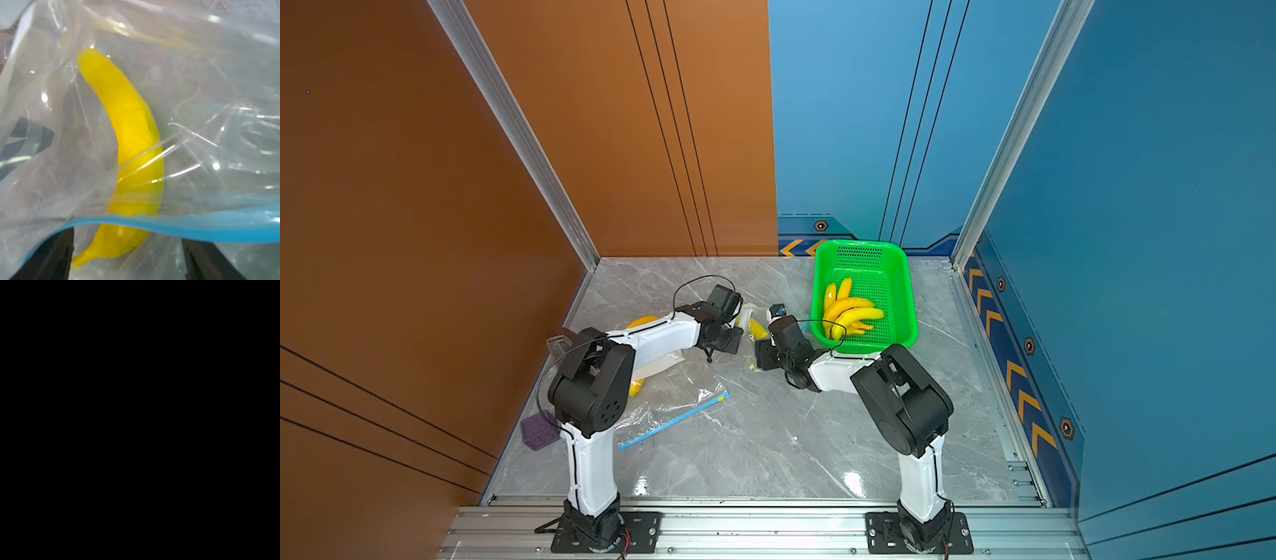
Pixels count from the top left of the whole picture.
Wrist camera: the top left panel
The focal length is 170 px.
Query: lateral delta fingertips to the zip-top bag at (231, 98)
Measure in m.
Result: 0.087 metres right.
Query: Along the line the hand is pointing, how far ahead of the fingertips does the zip-top bag at (231, 98) lie? Measure in m.
Result: 0.077 metres forward.
